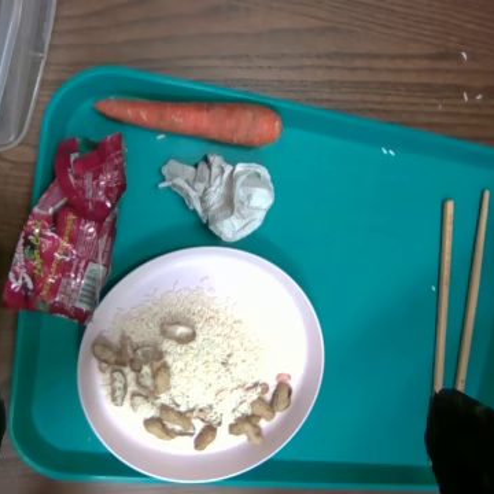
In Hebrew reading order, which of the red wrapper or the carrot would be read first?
The carrot.

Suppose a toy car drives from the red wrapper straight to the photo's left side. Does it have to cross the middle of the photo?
No.

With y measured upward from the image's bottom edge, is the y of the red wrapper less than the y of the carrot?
Yes.

